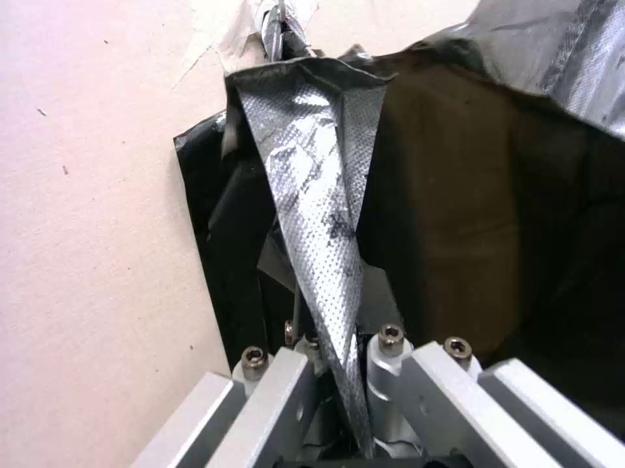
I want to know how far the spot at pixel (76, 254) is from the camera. 0.281 metres
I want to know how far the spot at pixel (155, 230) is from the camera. 0.306 metres
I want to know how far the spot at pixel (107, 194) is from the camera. 0.289 metres
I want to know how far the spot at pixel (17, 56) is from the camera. 0.257 metres
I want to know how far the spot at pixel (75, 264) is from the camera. 0.282 metres
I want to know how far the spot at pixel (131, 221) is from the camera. 0.298 metres
